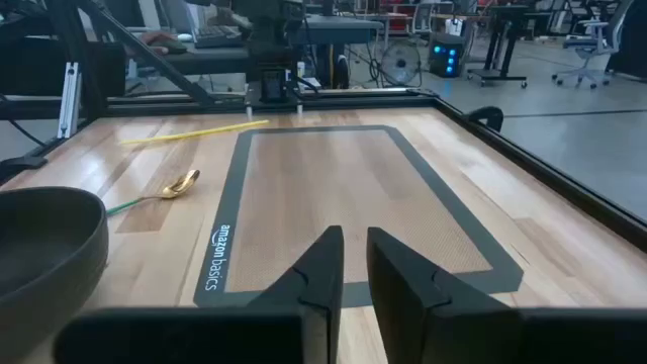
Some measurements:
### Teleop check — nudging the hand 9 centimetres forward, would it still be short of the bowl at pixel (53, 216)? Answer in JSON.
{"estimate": true}

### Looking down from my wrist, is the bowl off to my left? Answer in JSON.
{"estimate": true}

